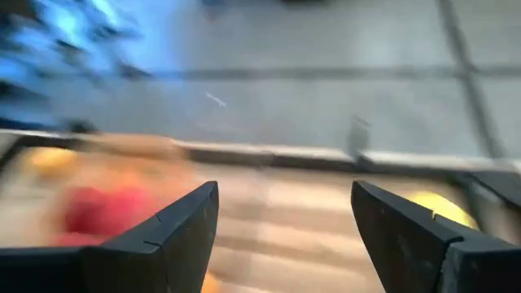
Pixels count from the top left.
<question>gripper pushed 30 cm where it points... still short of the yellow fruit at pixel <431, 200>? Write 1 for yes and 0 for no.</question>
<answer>0</answer>
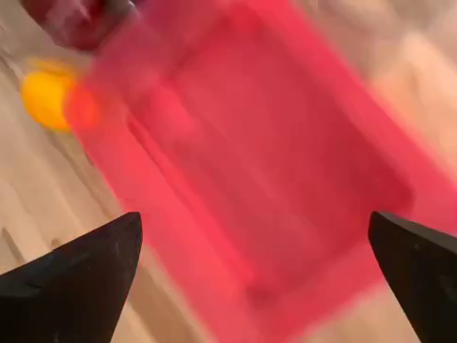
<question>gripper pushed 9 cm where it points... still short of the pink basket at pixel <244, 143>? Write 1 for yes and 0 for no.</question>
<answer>1</answer>
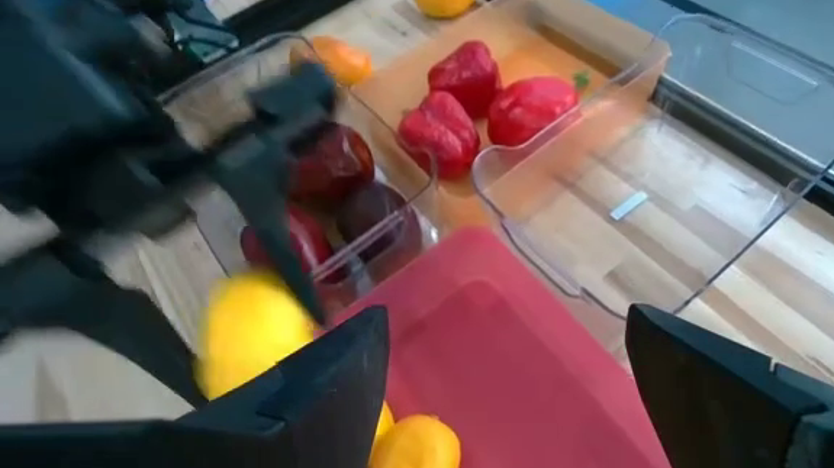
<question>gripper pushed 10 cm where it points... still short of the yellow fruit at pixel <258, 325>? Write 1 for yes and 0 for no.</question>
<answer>0</answer>
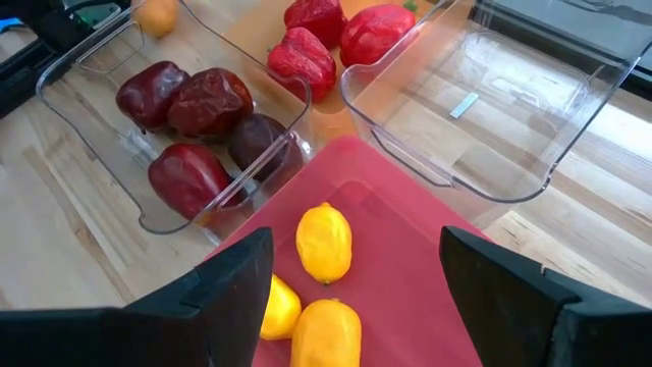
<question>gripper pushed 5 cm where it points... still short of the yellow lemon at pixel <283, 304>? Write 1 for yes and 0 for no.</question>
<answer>1</answer>
